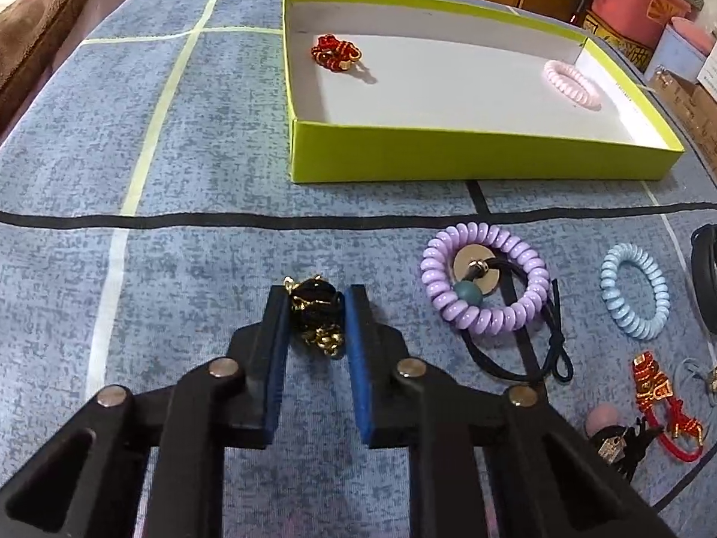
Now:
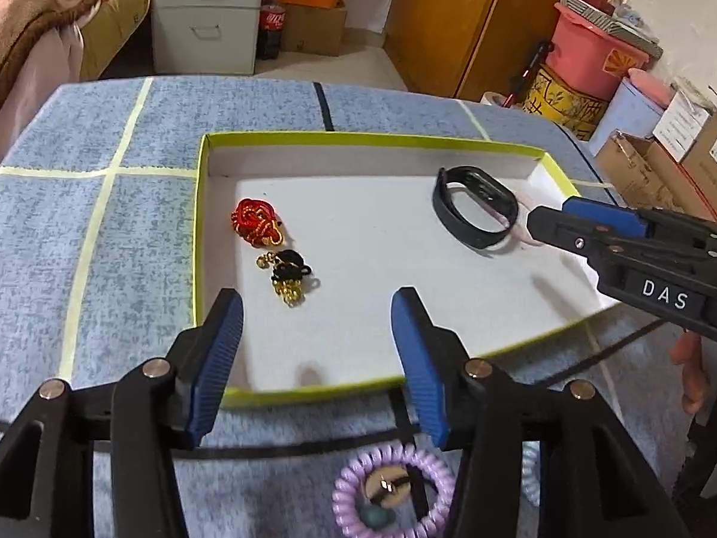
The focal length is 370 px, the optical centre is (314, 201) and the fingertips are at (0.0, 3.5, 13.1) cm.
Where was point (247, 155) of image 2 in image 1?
[323, 12]
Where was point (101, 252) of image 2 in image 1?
[188, 78]
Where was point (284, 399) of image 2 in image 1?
[367, 169]
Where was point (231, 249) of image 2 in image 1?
[313, 71]
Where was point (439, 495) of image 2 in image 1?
[529, 281]
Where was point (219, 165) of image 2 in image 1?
[297, 20]
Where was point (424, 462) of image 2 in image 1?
[509, 243]
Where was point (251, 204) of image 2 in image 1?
[330, 40]
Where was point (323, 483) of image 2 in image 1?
[410, 257]
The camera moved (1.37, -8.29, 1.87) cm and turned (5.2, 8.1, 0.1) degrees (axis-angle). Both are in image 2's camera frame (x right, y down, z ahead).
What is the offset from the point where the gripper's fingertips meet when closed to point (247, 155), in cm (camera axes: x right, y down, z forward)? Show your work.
Match in image 1: (323, 12)
Lens distortion: too large to triangulate
Depth ~ 22.6 cm
Right of the camera = (x - centre x) * depth / focal length = (247 - 314) * 22.6 / 370 = -4.1 cm
Down from the camera = (y - centre y) * depth / focal length = (155 - 201) * 22.6 / 370 = -2.8 cm
Offset = (right, down, depth) - fingertips = (-4.1, -2.8, 22.6) - (0.0, 3.5, 13.1) = (-4.1, -6.3, 9.5) cm
Is that point where the fingertips would close? no
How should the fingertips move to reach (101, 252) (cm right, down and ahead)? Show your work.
Match in image 1: (188, 78)
Lens distortion: too large to triangulate
Depth ~ 17.7 cm
Right of the camera ~ -11.7 cm
Down from the camera ~ 2.8 cm
Offset = (right, down, depth) - fingertips = (-11.7, 2.8, 17.7) - (0.0, 3.5, 13.1) = (-11.7, -0.7, 4.6) cm
Is that point where the fingertips would close? no
